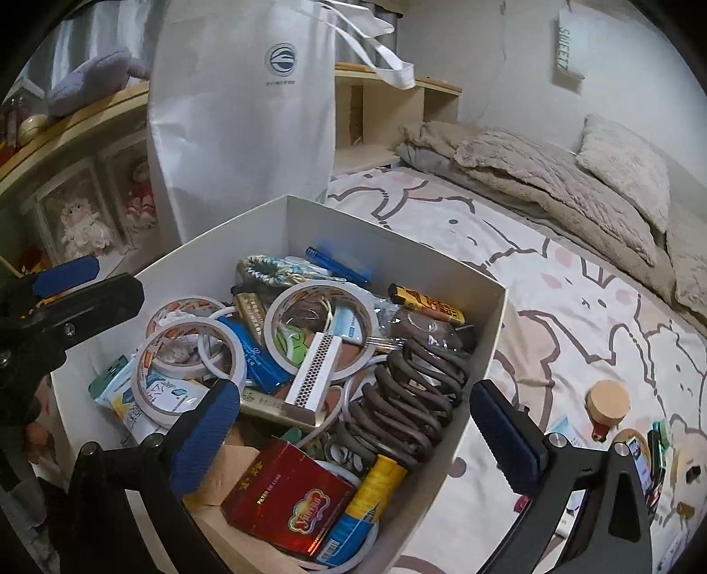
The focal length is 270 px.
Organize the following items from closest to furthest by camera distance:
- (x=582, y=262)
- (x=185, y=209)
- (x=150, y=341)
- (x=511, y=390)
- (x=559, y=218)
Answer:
(x=150, y=341), (x=185, y=209), (x=511, y=390), (x=582, y=262), (x=559, y=218)

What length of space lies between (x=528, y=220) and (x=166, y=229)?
2.525ft

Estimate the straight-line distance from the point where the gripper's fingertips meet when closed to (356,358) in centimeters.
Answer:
7.6

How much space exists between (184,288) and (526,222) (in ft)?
2.389

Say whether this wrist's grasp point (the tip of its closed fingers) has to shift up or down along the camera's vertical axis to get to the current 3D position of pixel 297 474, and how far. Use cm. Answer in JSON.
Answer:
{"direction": "down", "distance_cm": 5.4}

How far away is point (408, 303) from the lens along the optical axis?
0.229 metres

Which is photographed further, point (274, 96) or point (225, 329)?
point (274, 96)

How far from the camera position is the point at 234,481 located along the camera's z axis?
5.01 inches

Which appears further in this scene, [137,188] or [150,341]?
[137,188]

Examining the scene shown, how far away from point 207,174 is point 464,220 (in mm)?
485

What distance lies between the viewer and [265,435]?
0.520 feet

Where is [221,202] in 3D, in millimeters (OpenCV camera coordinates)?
(-145, -109, 254)

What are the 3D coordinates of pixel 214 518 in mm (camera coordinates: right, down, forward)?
(-76, 115, 97)

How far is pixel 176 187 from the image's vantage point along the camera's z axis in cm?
20.4

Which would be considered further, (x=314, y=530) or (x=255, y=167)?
(x=255, y=167)

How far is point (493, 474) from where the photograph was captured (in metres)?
0.196

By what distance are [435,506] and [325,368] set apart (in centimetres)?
15.9

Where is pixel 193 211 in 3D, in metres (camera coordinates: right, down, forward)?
(-0.167, -0.095, 0.233)

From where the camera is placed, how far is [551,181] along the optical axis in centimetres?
52.9

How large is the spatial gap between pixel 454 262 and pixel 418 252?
3.6 centimetres

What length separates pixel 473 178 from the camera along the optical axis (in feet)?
2.116

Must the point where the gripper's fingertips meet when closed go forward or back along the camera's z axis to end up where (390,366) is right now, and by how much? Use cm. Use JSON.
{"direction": "forward", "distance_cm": 5.4}

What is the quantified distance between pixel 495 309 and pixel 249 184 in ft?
0.949

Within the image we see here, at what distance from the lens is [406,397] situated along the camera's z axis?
16.6 cm

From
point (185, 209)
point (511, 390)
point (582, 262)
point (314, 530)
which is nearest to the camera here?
point (314, 530)

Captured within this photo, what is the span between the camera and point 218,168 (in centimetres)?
23.1

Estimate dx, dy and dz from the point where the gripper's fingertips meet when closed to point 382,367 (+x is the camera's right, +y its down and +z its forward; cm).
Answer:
(1.7, 0.6, 5.0)
